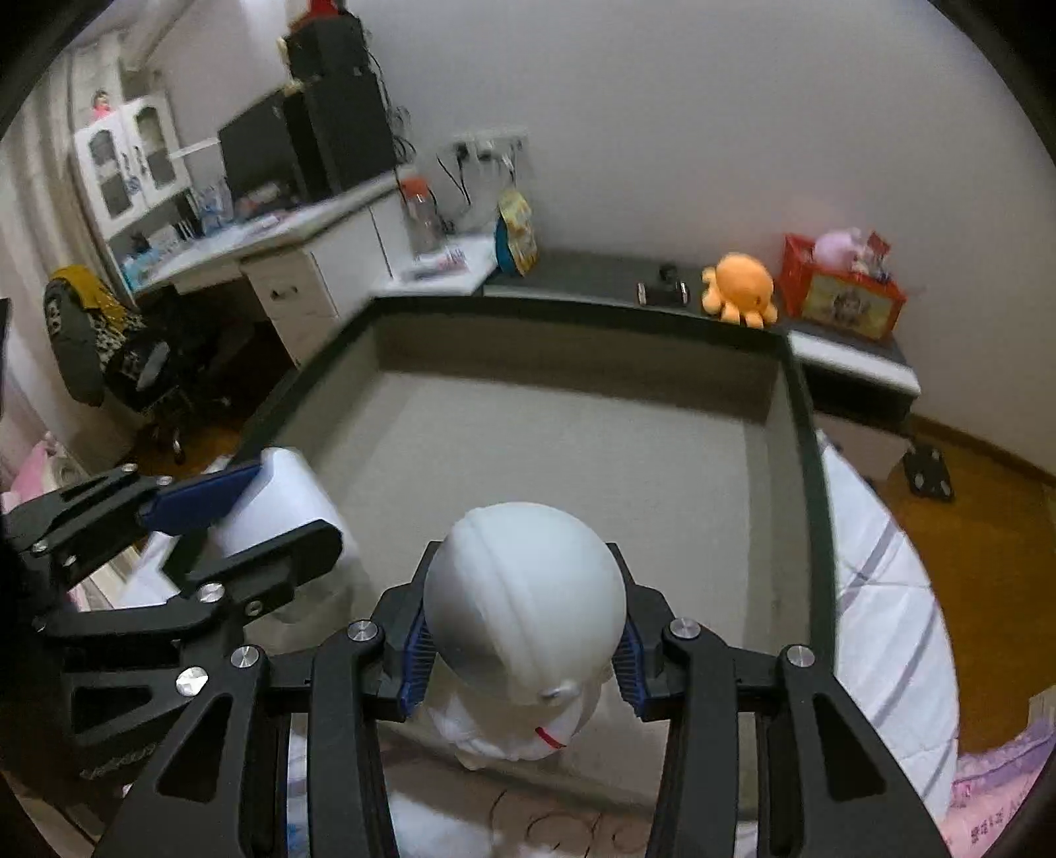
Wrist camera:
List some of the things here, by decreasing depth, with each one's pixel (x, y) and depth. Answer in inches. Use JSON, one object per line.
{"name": "clear plastic bottle", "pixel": [426, 233], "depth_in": 43.0}
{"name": "yellow plastic bag", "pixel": [517, 249], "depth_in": 40.0}
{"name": "white desk", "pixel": [216, 259], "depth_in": 33.6}
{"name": "orange octopus plush toy", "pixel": [740, 286], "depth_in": 29.6}
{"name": "grey fabric storage box", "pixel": [688, 445], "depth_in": 8.4}

